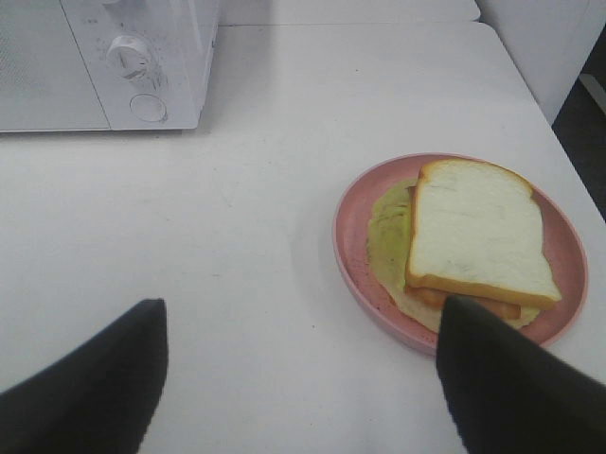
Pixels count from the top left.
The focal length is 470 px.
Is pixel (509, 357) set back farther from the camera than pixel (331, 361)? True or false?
false

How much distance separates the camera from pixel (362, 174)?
about 0.45m

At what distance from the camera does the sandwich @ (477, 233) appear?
about 0.38m

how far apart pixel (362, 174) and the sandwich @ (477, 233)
about 0.12m

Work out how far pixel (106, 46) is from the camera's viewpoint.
about 0.44m

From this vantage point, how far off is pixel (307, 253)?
about 0.43m

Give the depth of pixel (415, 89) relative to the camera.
about 0.59m

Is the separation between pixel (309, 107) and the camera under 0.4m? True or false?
false

